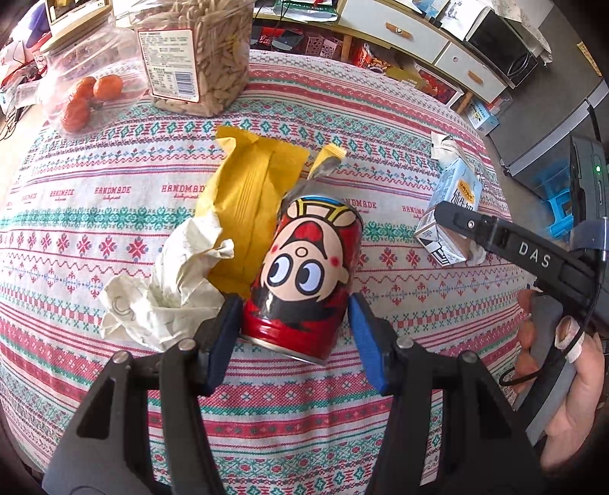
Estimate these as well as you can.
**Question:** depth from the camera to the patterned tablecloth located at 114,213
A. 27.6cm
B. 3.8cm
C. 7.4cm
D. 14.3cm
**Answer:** D

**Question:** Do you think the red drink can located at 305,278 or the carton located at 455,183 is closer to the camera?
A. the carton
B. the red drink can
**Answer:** B

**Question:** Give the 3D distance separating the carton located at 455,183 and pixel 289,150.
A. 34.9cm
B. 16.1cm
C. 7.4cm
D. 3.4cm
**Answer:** B

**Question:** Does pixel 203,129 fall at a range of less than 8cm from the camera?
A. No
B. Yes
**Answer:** A

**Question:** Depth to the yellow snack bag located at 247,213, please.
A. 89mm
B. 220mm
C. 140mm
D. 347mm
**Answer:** C

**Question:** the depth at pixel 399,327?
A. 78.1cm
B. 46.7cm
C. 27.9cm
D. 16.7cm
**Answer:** D

